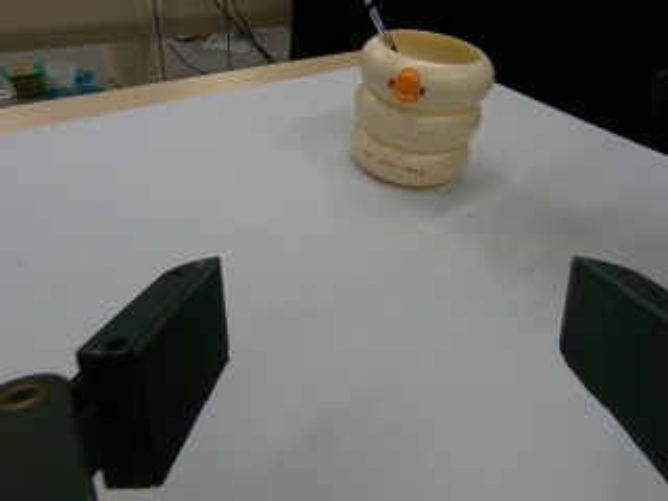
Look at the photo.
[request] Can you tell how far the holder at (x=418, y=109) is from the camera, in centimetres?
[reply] 32.1
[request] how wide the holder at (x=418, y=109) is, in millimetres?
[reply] 96
